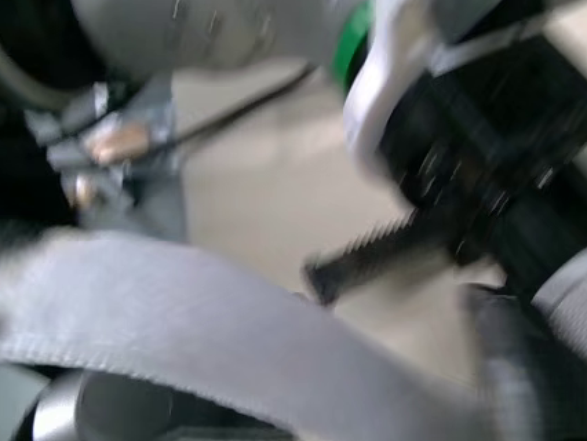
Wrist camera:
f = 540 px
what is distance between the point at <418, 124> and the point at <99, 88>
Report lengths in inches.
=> ~6.0 inches
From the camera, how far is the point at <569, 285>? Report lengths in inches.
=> It's about 3.4 inches away.
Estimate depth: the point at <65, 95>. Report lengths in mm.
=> Around 229 millimetres.
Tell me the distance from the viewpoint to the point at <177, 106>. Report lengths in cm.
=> That's 31.5 centimetres.
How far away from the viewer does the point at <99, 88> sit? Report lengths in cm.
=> I'd estimate 23.5 centimetres.
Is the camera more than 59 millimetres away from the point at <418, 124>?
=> yep
